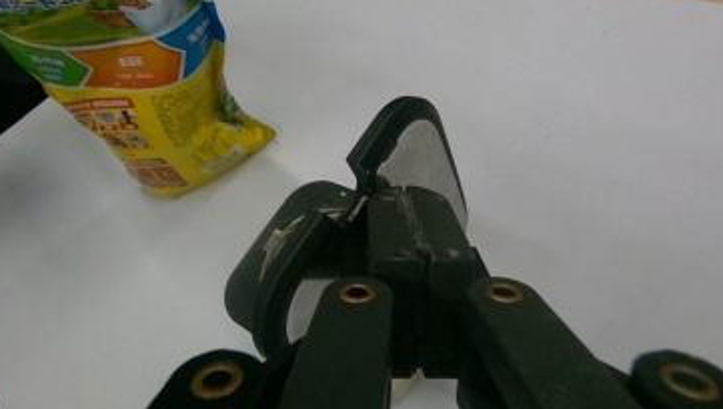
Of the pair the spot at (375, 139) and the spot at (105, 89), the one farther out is the spot at (105, 89).
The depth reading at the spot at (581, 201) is ten inches.
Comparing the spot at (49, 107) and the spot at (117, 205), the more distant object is the spot at (49, 107).
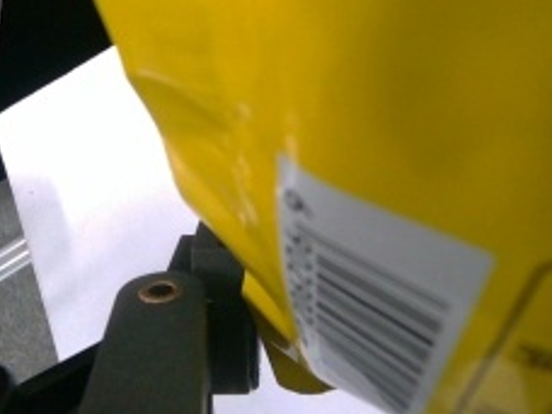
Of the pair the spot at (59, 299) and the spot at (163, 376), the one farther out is the spot at (59, 299).
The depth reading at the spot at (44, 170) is thirteen inches.
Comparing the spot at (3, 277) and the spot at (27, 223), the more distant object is the spot at (3, 277).
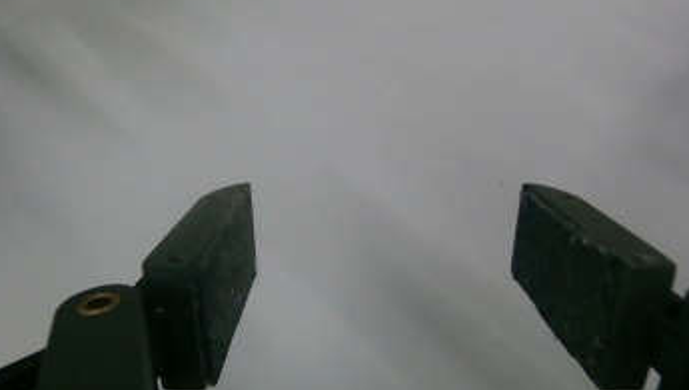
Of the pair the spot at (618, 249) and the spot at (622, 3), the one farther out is the spot at (622, 3).
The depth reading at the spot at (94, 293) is three inches.
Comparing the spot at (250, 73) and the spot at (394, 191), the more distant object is the spot at (250, 73).
